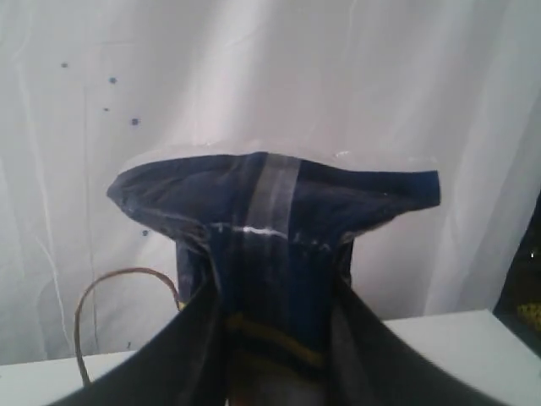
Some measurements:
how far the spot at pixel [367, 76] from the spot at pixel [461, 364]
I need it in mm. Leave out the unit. 459
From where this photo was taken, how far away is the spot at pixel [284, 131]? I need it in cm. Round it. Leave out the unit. 61
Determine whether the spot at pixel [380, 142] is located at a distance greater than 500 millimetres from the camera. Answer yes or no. yes
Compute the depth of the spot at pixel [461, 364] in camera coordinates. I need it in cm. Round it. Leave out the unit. 64
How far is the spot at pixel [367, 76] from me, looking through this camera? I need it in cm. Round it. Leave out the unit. 59
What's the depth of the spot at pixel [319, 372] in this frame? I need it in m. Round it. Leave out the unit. 0.09
